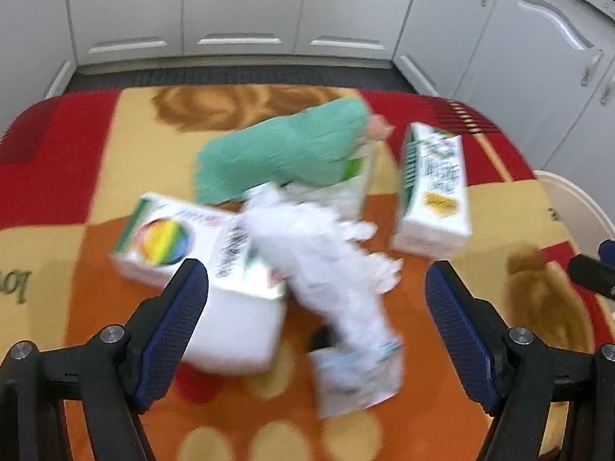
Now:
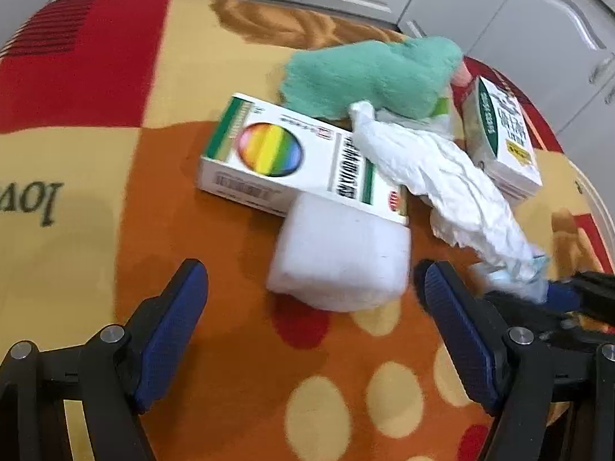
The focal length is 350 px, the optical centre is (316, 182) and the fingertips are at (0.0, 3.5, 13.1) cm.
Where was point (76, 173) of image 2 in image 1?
[41, 263]
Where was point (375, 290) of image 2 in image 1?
[248, 360]
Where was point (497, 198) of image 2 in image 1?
[362, 275]
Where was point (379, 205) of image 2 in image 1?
[256, 284]
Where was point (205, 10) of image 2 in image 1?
[146, 105]
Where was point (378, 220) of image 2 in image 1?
[249, 300]
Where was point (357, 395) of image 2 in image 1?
[242, 446]
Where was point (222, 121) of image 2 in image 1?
[131, 220]
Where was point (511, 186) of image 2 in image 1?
[429, 240]
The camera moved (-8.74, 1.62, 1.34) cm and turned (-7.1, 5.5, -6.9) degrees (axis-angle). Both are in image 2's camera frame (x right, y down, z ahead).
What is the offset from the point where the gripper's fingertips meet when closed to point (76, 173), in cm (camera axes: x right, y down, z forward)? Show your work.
Match in image 1: (41, 263)
Lens distortion: too large to triangulate
Depth by eye ≈ 15.5 cm
Right of the camera ≈ -12.8 cm
Down from the camera ≈ -0.5 cm
From the fingertips = (right, down, depth) − fingertips = (-12.8, -0.5, 15.5) − (0.0, 3.5, 13.1) = (-12.8, -4.0, 2.4) cm
Would closing now pinch that exact spot? no
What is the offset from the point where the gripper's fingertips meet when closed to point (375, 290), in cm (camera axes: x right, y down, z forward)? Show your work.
Match in image 1: (248, 360)
Lens distortion: too large to triangulate
Depth by eye ≈ 14.2 cm
Right of the camera ≈ 2.5 cm
Down from the camera ≈ 4.6 cm
From the fingertips = (right, down, depth) − fingertips = (2.5, 4.6, 14.2) − (0.0, 3.5, 13.1) = (2.5, 1.1, 1.1) cm
Would closing now pinch that exact spot? maybe
